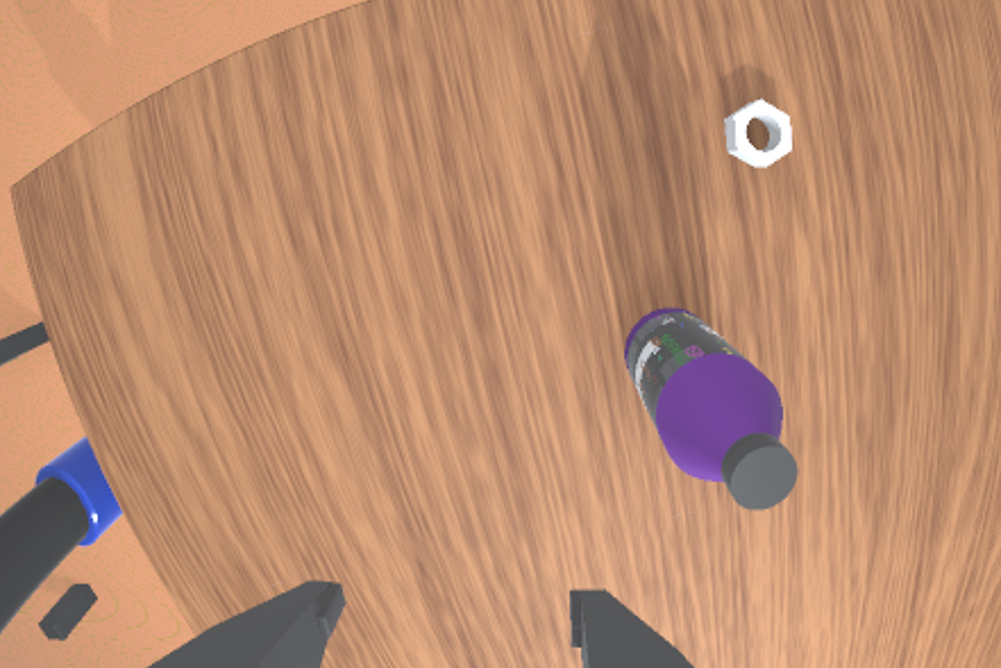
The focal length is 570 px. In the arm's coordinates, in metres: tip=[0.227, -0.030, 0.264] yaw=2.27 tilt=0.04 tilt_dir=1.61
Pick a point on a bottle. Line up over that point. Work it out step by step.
Bottle: pixel (711, 407)
Where the gripper would land: (503, 331)
Offset right in the image: about 0.099 m
Offset up in the image: about 0.001 m
Image right, in the arm's axes = (cos(yaw), sin(yaw)) = (cos(2.27), sin(2.27)) = (-0.644, 0.765)
Image up, in the arm's axes = (-sin(yaw), cos(yaw)) = (-0.765, -0.644)
Move = offset right * image right + offset up * image up = 0.099 * (-0.644, 0.765) + 0.001 * (-0.765, -0.644) = (-0.065, 0.075) m
Goal = tip + move = (0.227, -0.030) + (-0.065, 0.075) = (0.162, 0.045) m
Length of the move = sqrt((-0.065)^2 + 0.075^2) = 0.099 m
Lined up before the move (within 0.02 m)? 0.099 >= 0.02, so no
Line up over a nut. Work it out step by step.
Nut: pixel (775, 128)
Where the gripper would land: (503, 331)
Offset right in the image: about 0.177 m
Offset up in the image: about 0.142 m
Image right, in the arm's axes = (cos(yaw), sin(yaw)) = (cos(2.27), sin(2.27)) = (-0.644, 0.765)
Image up, in the arm's axes = (-sin(yaw), cos(yaw)) = (-0.765, -0.644)
Move = offset right * image right + offset up * image up = 0.177 * (-0.644, 0.765) + 0.142 * (-0.765, -0.644) = (-0.223, 0.044) m
Goal = tip + move = (0.227, -0.030) + (-0.223, 0.044) = (0.004, 0.014) m
Length of the move = sqrt((-0.223)^2 + 0.044^2) = 0.227 m
Lined up before the move (within 0.02 m)? 0.227 >= 0.02, so no
